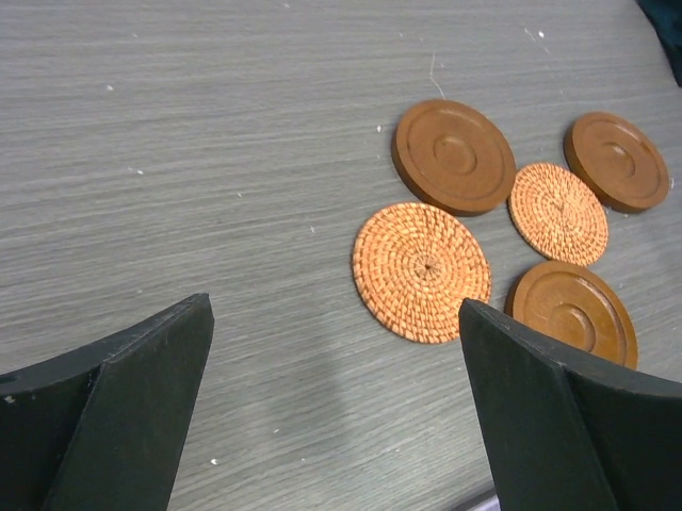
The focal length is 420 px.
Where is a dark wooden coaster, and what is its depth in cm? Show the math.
Position in the image: (453, 159)
Edge pixels: (395, 131), (513, 183)
Apparent size = √((513 - 395)² + (183 - 131)²) = 129 px
True size ≈ 10.8 cm
Distance = focal length · true size / apparent size = 420 · 10.8 / 129 = 35.2 cm
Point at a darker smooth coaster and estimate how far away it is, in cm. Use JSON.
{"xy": [562, 300], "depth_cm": 31.8}
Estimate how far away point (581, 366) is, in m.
0.084
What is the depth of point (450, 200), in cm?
32.2
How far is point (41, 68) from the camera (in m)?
0.286
